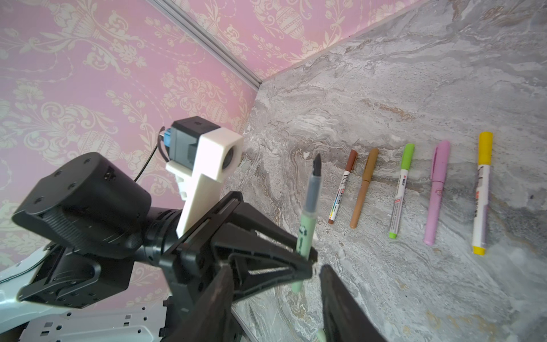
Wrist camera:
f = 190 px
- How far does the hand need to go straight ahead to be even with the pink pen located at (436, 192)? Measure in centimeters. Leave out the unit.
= 15.2
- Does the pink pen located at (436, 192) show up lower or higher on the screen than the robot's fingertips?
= higher
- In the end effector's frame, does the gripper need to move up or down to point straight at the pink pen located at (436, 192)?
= down
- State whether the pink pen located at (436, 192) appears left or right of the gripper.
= right
